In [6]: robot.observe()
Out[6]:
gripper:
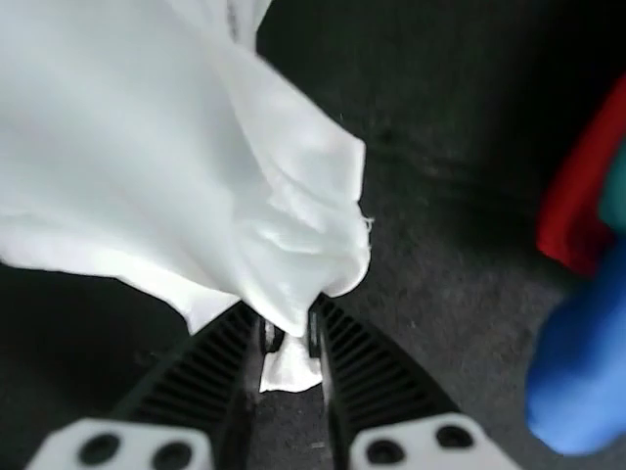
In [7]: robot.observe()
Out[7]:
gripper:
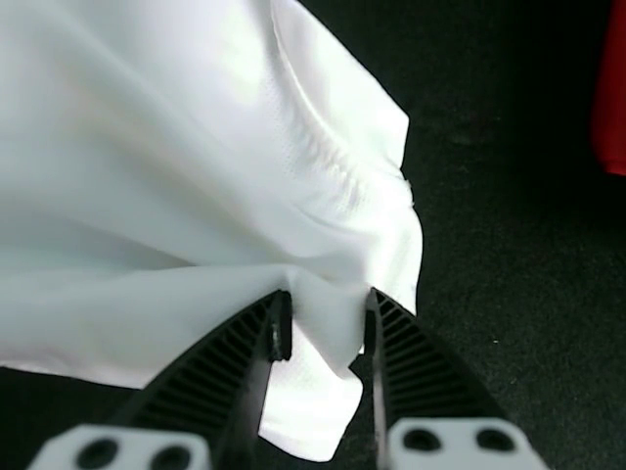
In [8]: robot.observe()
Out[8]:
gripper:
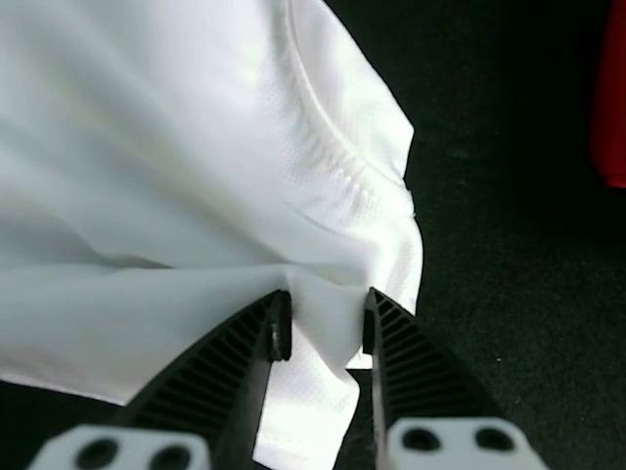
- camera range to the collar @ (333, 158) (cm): 14.0
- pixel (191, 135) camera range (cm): 14.2
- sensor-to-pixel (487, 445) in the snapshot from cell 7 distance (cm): 7.2
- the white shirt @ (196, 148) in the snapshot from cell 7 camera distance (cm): 13.6
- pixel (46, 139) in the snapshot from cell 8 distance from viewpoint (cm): 14.0
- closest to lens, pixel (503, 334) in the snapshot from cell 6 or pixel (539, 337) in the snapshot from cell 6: pixel (539, 337) in the snapshot from cell 6
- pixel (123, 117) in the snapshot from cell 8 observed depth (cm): 14.1
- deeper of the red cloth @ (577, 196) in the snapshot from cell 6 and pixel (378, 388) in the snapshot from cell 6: red cloth @ (577, 196) in the snapshot from cell 6
